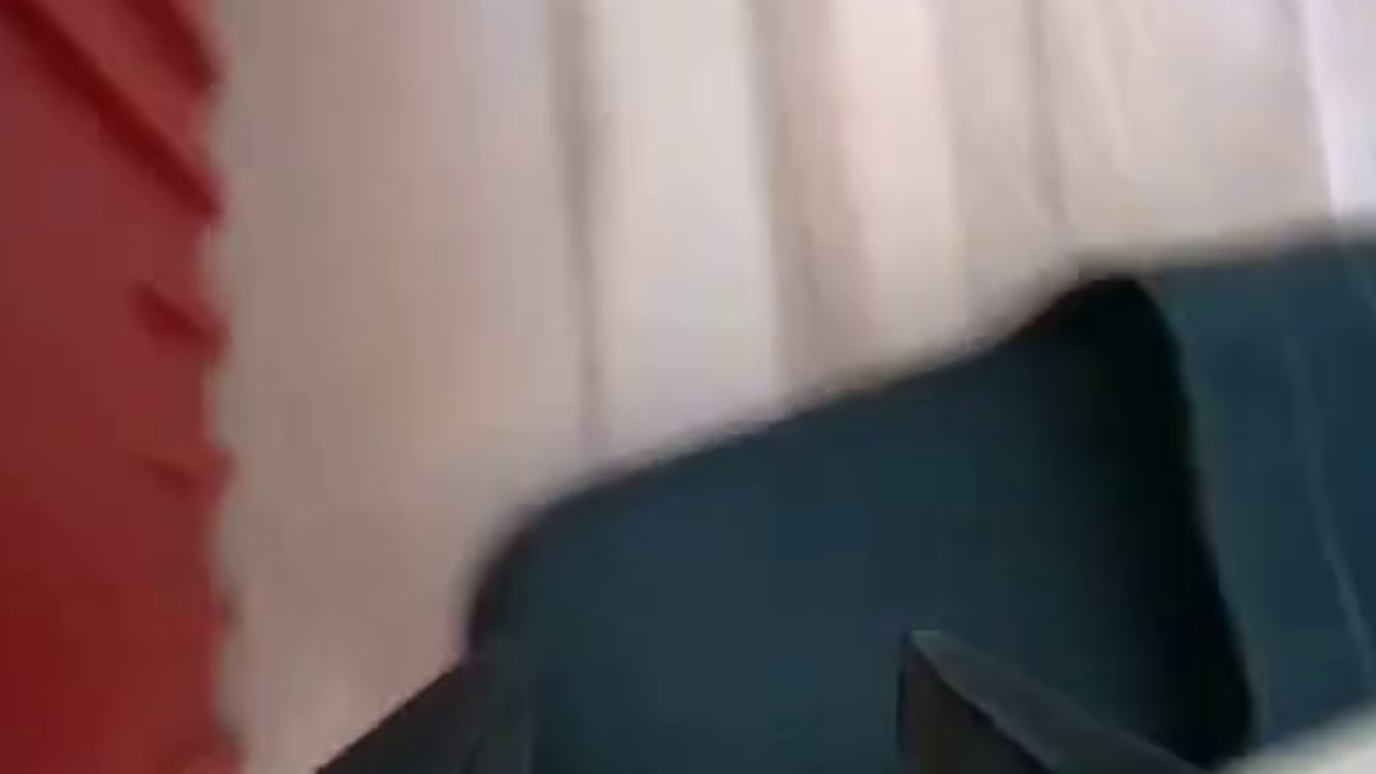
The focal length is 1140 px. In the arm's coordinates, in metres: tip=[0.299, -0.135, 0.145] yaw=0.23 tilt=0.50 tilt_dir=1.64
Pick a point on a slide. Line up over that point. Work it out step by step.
Slide: at (709, 691)
Going straight down, the gripper lands at: (607, 653)
Error right in the picture ≈ 0.022 m
Error up in the picture ≈ -0.008 m
Picture right, in the arm's axes = (cos(yaw), sin(yaw)) = (cos(0.23), sin(0.23)) = (0.974, 0.228)
Picture up, in the arm's axes = (-sin(yaw), cos(yaw)) = (-0.228, 0.974)
Move = error right · picture right + error up · picture up = 0.022 · (0.974, 0.228) + (-0.008) · (-0.228, 0.974) = (0.023, -0.003) m
Goal = tip + move = (0.299, -0.135) + (0.023, -0.003) = (0.322, -0.138) m
Length of the move = √(0.023² + (-0.003)²) = 0.023 m
Lined up before moving (within 0.02 m)? 0.023 ≥ 0.02, so no
